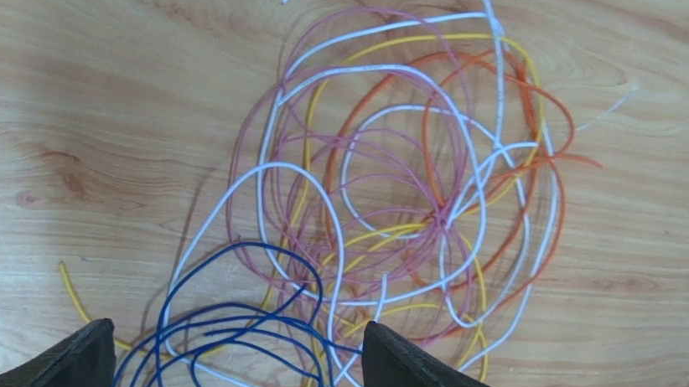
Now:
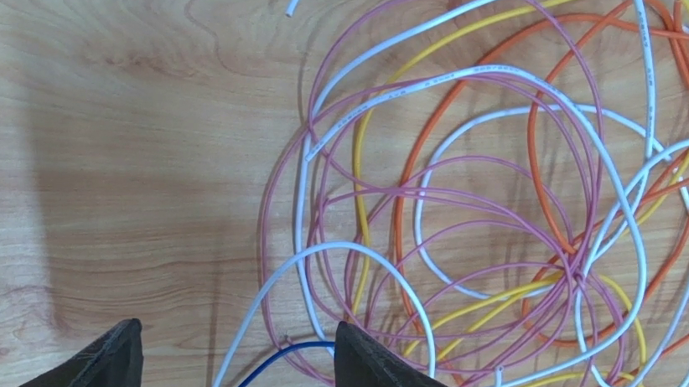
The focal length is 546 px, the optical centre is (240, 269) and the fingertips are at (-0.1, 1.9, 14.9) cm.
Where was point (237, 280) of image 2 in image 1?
[212, 184]
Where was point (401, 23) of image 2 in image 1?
[353, 27]
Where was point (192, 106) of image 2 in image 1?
[206, 51]
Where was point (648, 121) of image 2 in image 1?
[497, 132]
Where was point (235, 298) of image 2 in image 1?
[208, 197]
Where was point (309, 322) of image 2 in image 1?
[258, 229]
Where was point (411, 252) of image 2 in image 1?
[336, 190]
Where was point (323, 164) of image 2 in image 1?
[287, 113]
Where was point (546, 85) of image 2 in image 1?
[439, 88]
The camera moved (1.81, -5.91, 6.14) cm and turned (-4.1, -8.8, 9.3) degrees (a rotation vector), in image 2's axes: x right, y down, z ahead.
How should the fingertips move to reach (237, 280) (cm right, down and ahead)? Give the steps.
Match in image 1: (212, 184)
Lens distortion: small
Corrected for the turn = (212, 184) rotated by (4.1, 8.8, -9.3) degrees = (279, 142)
Disparity in y = 142 - 280 = -138 px
Pixels from centre = 142 - 269 = -127 px
Depth = (focal length * move down - pixels from centre * move ahead) / disparity = (546 * (-5.91) - (-127) * 6.14) / (-138) = (-3226.86 - (-779.78)) / (-138) = -2447.08 / (-138) = 17.7 cm
Right of the camera = (x - centre x) * depth / focal length = (237 - 240) * 17.7 / 546 = -0.1 cm
Down from the camera = (y - centre y) * depth / focal length = (280 - 269) * 17.7 / 546 = 0.4 cm
Offset = (right, down, depth) - fingertips = (-0.1, 0.4, 17.7) - (-0.1, 1.9, 14.9) = (0.0, -1.5, 2.8) cm
Between the fingers? no
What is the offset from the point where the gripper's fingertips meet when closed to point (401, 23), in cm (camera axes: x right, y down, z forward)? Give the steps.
Match in image 1: (353, 27)
Lens distortion: small
Corrected for the turn = (353, 27) rotated by (4.1, 8.8, -9.3) degrees = (402, -56)
Disparity in y = -56 - 23 = -79 px
Pixels from centre = -56 - 269 = -325 px
Depth = (focal length * move down - pixels from centre * move ahead) / disparity = (546 * (-5.91) - (-325) * 6.14) / (-79) = (-3226.86 - (-1995.5)) / (-79) = -1231.36 / (-79) = 15.6 cm
Right of the camera = (x - centre x) * depth / focal length = (401 - 240) * 15.6 / 546 = 4.6 cm
Down from the camera = (y - centre y) * depth / focal length = (23 - 269) * 15.6 / 546 = -7.0 cm
Offset = (right, down, depth) - fingertips = (4.6, -7.0, 15.6) - (-0.1, 1.9, 14.9) = (4.7, -8.9, 0.7) cm
Between the fingers? no
